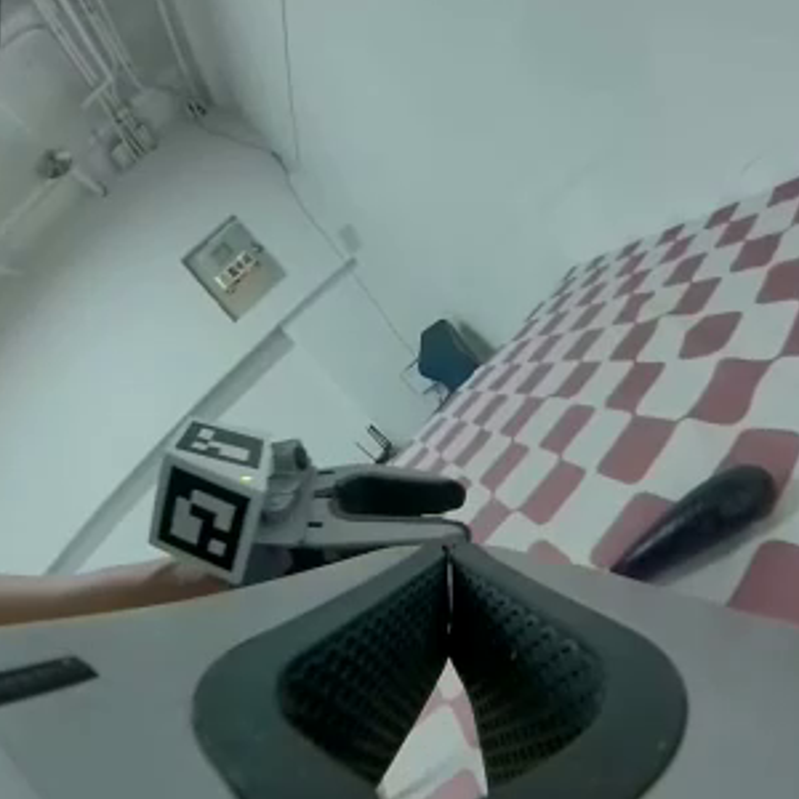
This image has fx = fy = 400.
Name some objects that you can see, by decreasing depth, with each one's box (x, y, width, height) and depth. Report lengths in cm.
- blue chair: [415, 320, 70, 77]; 224.0 cm
- dark purple eggplant: [610, 466, 168, 115]; 22.7 cm

